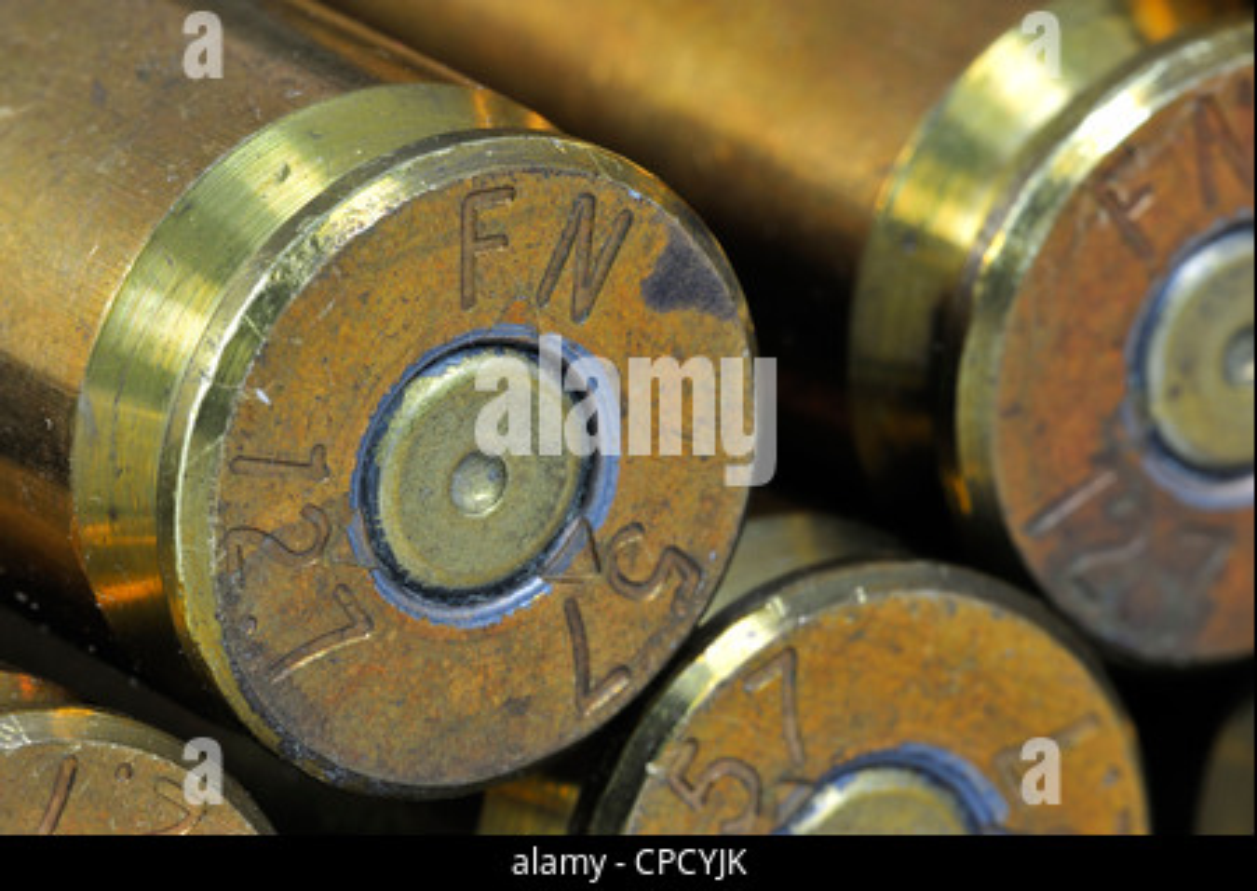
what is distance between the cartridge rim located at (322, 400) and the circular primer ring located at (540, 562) 1.0 cm
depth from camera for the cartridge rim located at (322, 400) 9.1 cm
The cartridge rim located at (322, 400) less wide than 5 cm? yep
